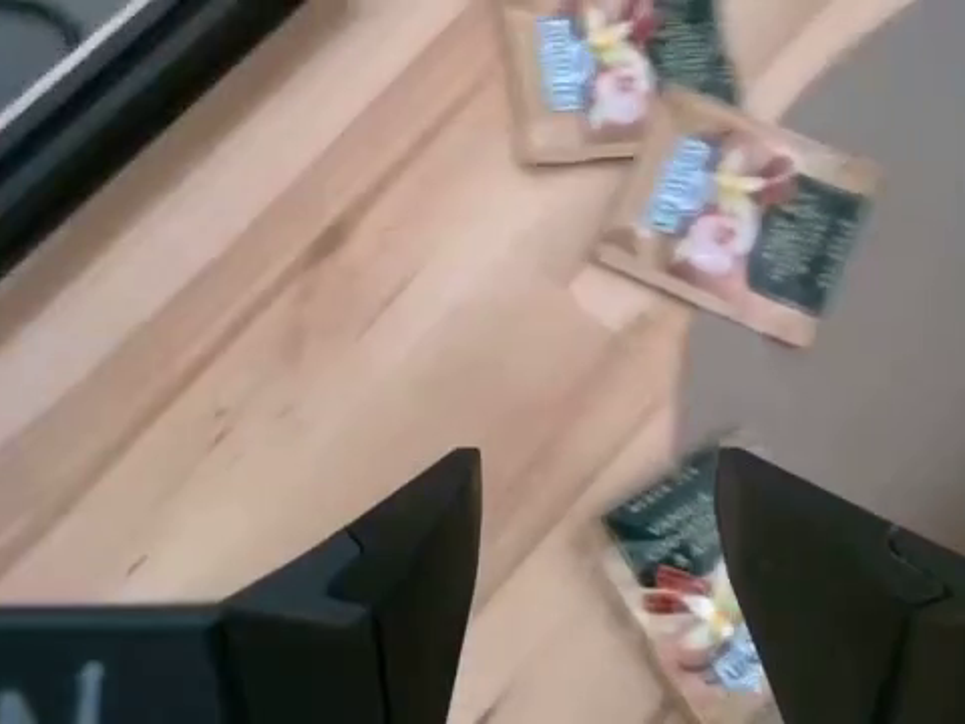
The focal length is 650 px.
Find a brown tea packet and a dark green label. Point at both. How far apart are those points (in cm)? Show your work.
Brown tea packet: pixel (740, 208), depth ≈ 21.0 cm
Dark green label: pixel (811, 224), depth ≈ 21.1 cm
Difference in the image plane ≈ 2.4 cm
Depth difference = 21.1 - 21.0 = 0.1 cm
Distance = √(difference in the image plane² + depth difference²) = √(2.4² + 0.1²) = 2.4 cm
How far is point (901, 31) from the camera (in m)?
0.228
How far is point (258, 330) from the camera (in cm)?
20.3
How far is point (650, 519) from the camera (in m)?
0.201
